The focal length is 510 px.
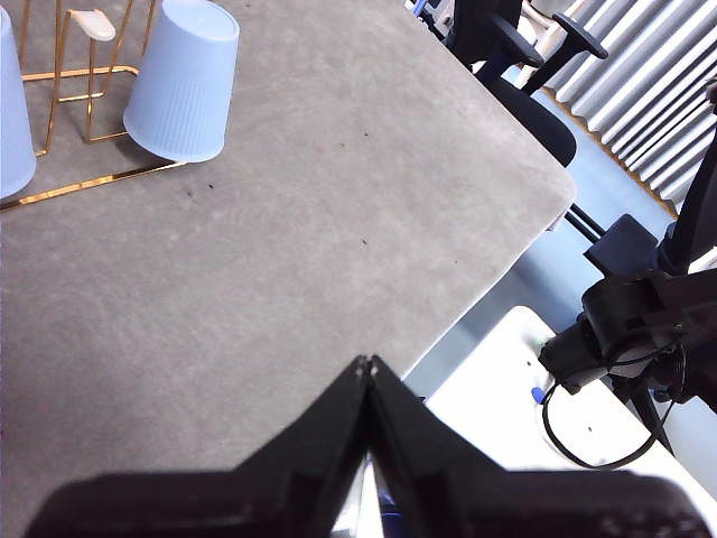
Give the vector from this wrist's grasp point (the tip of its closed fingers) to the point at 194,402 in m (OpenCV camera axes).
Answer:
(-0.124, 0.069, 0.234)

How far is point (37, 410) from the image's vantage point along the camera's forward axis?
31.8 cm

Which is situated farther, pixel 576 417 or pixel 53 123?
pixel 576 417

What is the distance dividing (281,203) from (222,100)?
12.5cm

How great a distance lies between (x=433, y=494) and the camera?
0.063 m

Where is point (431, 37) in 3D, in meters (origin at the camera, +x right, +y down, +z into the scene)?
(0.118, -0.423, 0.930)

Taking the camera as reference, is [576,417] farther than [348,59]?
No

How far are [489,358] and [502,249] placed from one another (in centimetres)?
17.9

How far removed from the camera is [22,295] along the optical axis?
1.152ft

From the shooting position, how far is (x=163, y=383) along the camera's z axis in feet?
1.192

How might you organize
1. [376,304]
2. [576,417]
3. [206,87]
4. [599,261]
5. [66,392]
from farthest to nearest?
[599,261], [576,417], [376,304], [206,87], [66,392]

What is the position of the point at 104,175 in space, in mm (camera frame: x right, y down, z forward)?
(-223, -80, 436)

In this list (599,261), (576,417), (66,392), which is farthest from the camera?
(599,261)

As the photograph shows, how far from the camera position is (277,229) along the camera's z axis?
19.58 inches

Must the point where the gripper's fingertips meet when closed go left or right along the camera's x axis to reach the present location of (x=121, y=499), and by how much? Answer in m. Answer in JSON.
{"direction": "left", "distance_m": 0.026}

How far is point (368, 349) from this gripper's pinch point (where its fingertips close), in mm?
338

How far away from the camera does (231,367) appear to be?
0.395 meters

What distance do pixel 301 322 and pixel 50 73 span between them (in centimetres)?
32.4

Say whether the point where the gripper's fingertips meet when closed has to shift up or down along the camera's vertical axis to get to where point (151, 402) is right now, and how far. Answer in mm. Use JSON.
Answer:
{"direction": "down", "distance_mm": 65}

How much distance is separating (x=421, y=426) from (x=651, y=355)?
490 mm

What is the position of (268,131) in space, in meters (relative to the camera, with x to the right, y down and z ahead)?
(-0.110, -0.155, 0.571)

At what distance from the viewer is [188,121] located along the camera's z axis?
413mm

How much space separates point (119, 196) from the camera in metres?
0.431

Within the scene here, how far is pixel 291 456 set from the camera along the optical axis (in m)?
0.082

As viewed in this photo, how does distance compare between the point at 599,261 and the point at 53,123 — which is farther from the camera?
the point at 599,261

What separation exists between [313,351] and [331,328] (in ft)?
0.102

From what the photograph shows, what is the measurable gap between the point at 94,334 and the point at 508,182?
606 mm
